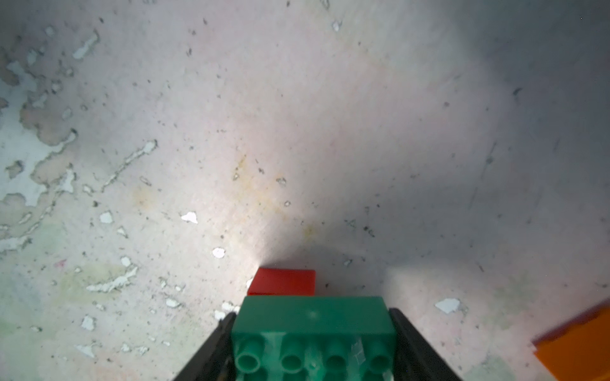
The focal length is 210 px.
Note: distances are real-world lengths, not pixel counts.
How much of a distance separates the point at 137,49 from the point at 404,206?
5.04 inches

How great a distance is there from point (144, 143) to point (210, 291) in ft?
0.250

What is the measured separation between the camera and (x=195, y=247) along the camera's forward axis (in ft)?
0.360

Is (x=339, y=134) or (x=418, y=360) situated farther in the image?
(x=339, y=134)

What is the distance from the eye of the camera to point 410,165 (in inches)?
3.60

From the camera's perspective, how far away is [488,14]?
7.5 cm

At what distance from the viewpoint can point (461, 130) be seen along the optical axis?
86 mm

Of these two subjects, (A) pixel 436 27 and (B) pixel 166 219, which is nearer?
(A) pixel 436 27

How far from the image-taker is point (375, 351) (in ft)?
0.239

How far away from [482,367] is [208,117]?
184 mm

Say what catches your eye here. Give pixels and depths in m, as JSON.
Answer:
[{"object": "red plastic brick", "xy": [283, 282], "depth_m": 0.101}]

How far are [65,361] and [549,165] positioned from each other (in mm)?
284

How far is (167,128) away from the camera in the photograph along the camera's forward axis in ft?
0.310

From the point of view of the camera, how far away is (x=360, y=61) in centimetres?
8.2

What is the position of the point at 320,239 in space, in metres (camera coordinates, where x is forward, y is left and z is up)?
(0.103, -0.006, -0.020)

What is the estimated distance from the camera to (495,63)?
0.079 meters

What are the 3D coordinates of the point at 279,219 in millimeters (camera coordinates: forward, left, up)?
(102, 13, -11)

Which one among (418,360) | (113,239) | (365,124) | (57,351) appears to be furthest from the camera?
(57,351)
